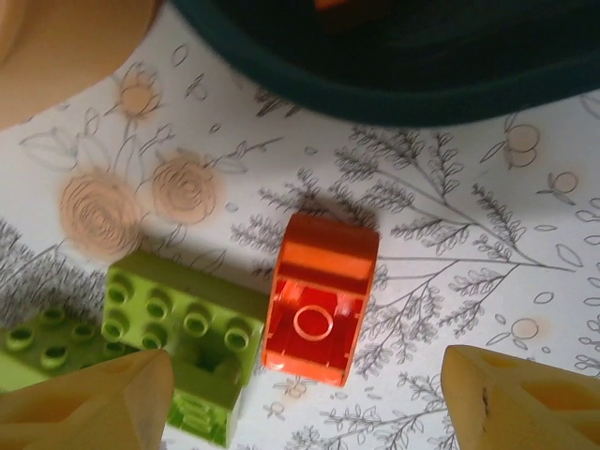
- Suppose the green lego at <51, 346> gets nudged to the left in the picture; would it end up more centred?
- no
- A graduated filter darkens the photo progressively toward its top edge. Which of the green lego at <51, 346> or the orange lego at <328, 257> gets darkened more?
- the orange lego
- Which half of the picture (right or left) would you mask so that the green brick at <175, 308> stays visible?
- right
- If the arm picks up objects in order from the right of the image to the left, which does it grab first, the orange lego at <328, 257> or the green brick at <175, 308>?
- the orange lego
